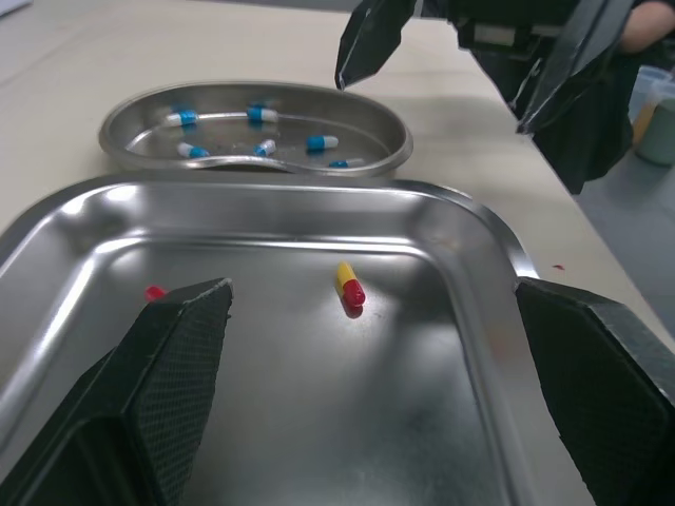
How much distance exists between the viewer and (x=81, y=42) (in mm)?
401

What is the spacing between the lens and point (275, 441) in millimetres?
132

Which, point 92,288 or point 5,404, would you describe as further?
point 92,288

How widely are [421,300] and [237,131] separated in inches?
7.08

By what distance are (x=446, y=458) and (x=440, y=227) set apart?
0.106 m

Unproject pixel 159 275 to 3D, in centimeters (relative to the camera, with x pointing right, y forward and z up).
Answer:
(-7.9, 18.2, -0.9)

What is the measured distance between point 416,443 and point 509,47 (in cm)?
17.7

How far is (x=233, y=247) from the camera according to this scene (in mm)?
198

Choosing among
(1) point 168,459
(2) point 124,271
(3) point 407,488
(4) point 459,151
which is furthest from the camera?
(4) point 459,151

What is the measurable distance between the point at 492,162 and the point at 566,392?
8.81 inches

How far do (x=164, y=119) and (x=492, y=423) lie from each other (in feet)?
0.854

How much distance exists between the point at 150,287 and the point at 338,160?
0.450ft

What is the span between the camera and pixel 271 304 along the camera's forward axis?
0.572 ft

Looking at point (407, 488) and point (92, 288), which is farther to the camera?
point (92, 288)

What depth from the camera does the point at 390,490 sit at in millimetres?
124

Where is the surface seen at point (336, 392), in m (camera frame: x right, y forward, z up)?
(-0.001, 0.146, -0.049)

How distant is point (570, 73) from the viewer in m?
0.122

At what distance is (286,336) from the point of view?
0.534 feet

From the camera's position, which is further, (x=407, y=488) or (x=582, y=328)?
(x=407, y=488)

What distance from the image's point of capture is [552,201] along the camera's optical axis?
0.808ft

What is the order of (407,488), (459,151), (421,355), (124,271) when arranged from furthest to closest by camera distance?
(459,151), (124,271), (421,355), (407,488)

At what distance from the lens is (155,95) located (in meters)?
0.272

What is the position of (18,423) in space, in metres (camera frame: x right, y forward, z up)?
(-0.102, 0.130, -0.053)
